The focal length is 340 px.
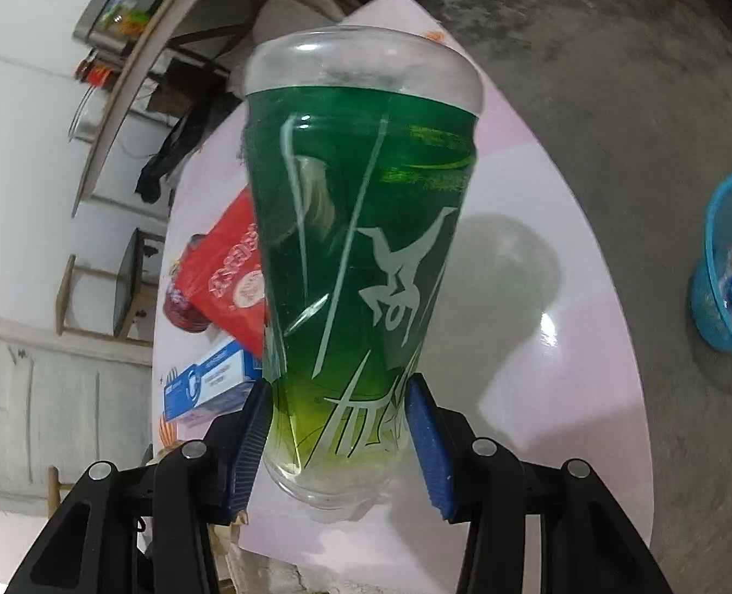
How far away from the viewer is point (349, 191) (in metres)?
0.08

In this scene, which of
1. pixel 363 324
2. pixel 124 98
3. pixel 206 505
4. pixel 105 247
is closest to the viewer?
pixel 206 505

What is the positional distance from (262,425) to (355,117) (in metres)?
0.09

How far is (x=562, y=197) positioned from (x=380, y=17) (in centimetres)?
31.7

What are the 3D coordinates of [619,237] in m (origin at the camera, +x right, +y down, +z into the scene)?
(0.475, -0.112, 0.484)

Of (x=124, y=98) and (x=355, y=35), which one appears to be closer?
(x=355, y=35)

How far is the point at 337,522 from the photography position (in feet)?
0.61

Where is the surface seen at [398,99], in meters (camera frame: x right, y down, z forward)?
(0.008, -0.045, 0.066)

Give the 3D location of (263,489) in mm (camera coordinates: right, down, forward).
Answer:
(-82, 161, 236)

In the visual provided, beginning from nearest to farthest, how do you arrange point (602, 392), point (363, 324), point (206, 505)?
1. point (206, 505)
2. point (363, 324)
3. point (602, 392)

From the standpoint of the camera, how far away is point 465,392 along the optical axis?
6.35 inches

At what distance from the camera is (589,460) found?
11.4 cm

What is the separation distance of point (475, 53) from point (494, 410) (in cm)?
103.0

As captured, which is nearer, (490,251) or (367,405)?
(367,405)

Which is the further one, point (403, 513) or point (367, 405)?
point (403, 513)

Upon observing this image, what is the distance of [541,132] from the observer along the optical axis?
618 millimetres

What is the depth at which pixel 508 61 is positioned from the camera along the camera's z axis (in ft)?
2.27

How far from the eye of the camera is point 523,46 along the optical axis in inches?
26.11

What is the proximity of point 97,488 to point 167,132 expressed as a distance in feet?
5.57

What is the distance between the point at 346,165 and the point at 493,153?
0.15 meters

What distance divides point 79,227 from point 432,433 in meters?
1.78

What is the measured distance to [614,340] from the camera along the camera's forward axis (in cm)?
12.2

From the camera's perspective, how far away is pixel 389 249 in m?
0.08
